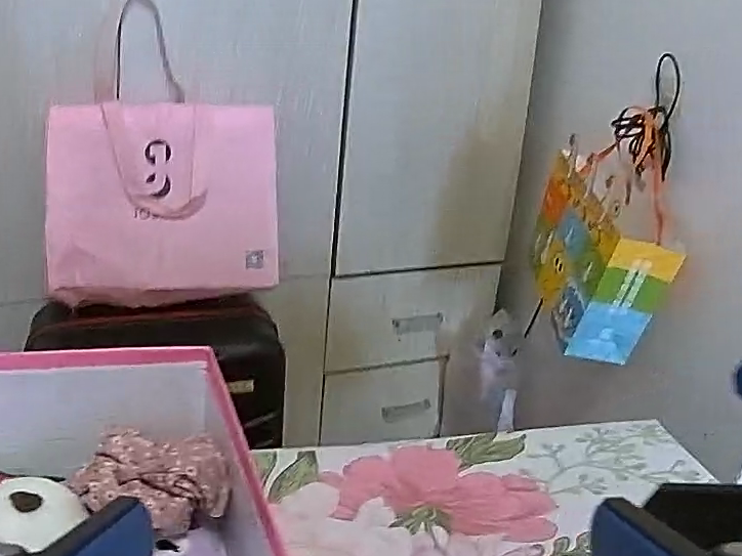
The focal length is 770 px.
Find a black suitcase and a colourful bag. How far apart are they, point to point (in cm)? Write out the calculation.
Black suitcase: pixel (232, 328), depth: about 103.4 cm
Colourful bag: pixel (602, 282), depth: about 96.4 cm
Gap in the image plane: about 49.4 cm
Depth gap = 103.4 - 96.4 = 7.0 cm
Distance = sqrt(gap in the image plane^2 + depth gap^2) = sqrt(49.4^2 + 7.0^2) = 49.9 cm
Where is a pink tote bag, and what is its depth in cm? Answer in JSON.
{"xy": [158, 194], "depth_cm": 97.7}
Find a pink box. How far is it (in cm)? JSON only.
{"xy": [38, 411], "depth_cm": 44.7}
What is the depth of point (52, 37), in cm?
93.1
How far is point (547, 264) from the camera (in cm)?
113.3
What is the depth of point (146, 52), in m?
0.995
